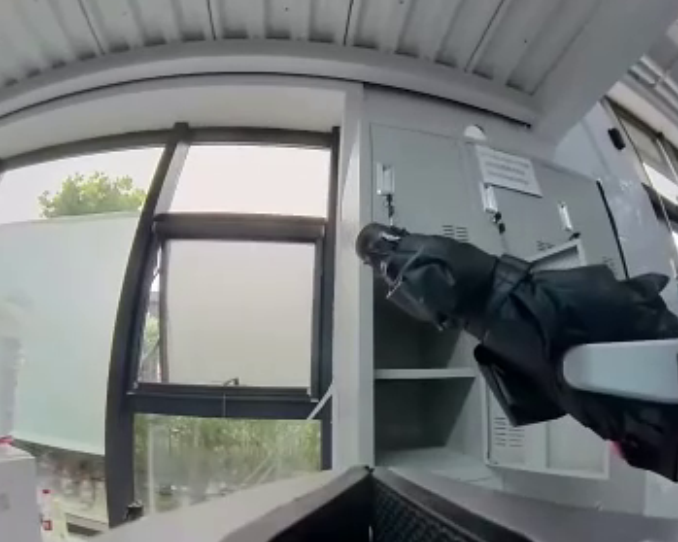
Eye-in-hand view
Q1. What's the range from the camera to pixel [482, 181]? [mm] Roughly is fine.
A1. 779 mm

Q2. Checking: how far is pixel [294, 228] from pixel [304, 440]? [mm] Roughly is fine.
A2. 1023 mm

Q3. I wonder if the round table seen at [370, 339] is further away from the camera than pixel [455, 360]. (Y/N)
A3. not in the image

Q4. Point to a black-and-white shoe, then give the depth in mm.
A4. not found

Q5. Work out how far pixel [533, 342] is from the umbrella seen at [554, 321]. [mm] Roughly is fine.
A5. 19 mm

